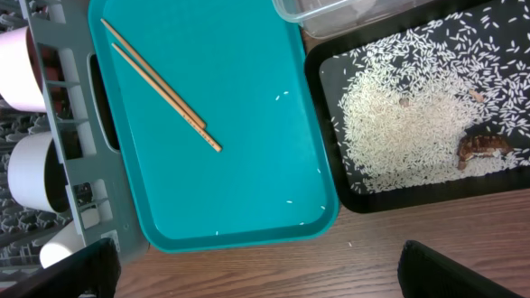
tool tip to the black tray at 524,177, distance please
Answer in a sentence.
The separation between the fingertips and the black tray at 524,177 measures 12.4 in.
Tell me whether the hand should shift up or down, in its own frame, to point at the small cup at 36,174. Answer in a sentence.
In the end effector's frame, the vertical direction toward the small cup at 36,174 is down.
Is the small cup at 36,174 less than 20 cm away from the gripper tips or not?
No
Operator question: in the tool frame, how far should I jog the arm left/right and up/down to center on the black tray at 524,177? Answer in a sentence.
To line the gripper up with the black tray at 524,177 in its own frame, it should move 10.0 in to the right and 2.8 in down.
